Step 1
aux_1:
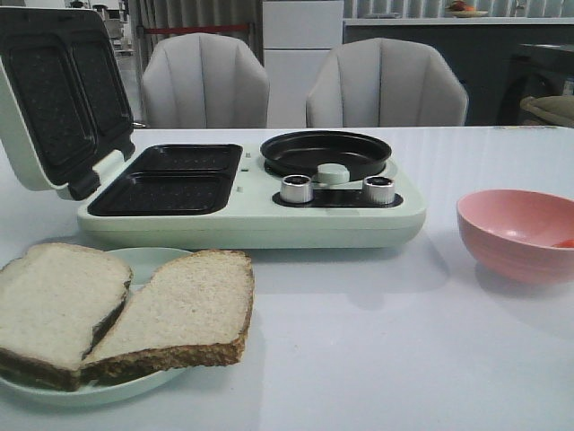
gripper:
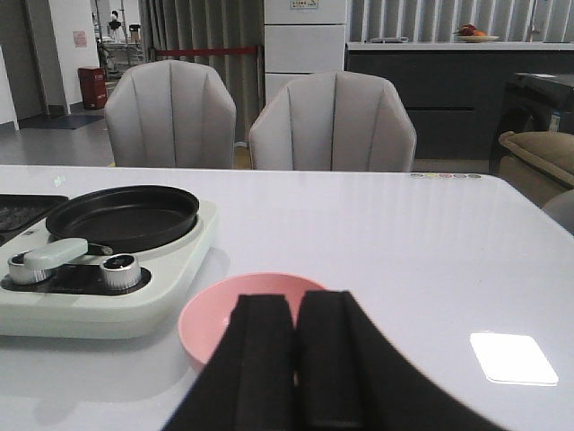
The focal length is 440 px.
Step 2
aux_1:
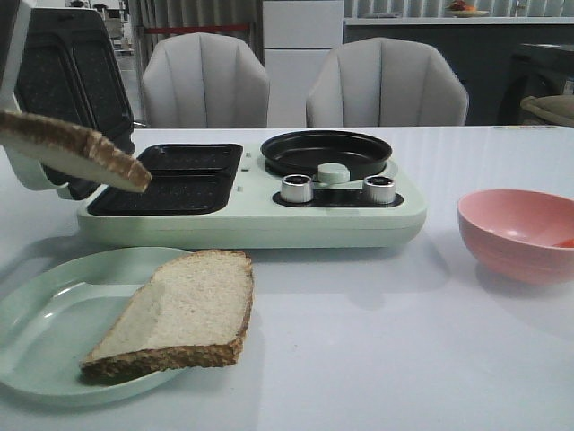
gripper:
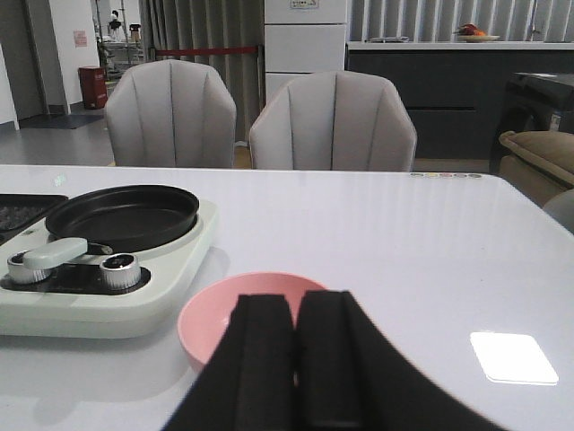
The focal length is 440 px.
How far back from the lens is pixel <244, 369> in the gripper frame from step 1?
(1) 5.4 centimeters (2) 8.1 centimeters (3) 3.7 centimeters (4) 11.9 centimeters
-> 2
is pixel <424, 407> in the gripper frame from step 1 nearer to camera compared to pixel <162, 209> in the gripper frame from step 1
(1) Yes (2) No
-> 1
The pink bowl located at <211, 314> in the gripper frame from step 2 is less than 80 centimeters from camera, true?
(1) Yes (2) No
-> 1
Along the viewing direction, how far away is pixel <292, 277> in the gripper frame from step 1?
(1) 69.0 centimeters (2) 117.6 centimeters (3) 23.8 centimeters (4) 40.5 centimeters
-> 4
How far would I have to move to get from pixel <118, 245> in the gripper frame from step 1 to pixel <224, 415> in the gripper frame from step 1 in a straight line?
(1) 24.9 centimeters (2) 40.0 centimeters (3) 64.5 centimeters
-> 2
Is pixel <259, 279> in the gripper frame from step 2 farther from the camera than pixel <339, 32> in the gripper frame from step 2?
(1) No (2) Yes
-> 1
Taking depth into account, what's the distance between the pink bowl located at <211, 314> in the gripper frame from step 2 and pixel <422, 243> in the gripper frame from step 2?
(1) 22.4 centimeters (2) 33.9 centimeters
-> 2
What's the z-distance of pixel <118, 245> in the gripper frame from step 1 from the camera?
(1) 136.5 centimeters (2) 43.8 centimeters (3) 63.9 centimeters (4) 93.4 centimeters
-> 2
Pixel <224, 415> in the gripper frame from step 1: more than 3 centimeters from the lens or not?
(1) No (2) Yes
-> 2
